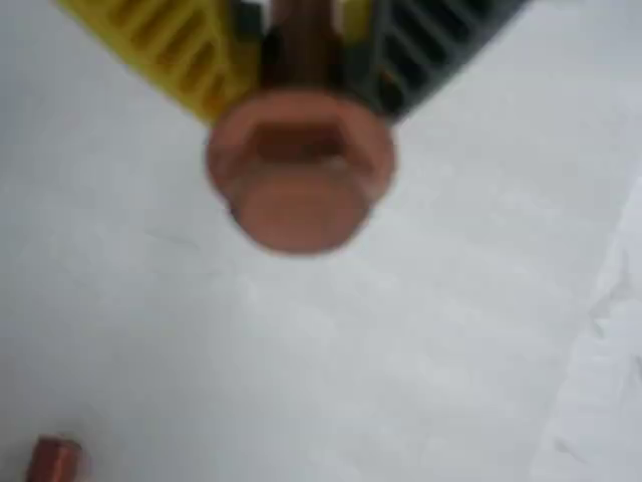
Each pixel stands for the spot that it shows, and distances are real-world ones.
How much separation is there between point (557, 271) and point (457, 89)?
9.0 cm

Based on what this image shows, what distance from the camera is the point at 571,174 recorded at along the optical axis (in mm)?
195

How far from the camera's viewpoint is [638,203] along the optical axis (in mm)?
196

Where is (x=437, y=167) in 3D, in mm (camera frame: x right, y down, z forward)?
(55, -29, 196)

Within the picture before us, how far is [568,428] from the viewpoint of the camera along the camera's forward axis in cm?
20.8

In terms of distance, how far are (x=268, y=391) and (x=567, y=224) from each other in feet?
0.495

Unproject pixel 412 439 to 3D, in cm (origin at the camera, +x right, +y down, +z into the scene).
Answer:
(4.7, 9.4, 21.0)

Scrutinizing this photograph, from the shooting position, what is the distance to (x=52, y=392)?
0.212m

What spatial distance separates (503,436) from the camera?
209 mm

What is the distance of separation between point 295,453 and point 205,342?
0.218 feet

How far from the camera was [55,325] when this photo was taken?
0.208m

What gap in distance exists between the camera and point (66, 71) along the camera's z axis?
19.5 cm

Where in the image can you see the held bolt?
(300, 176)

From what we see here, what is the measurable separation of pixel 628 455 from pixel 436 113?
18.0cm

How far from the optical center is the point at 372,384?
8.18 inches
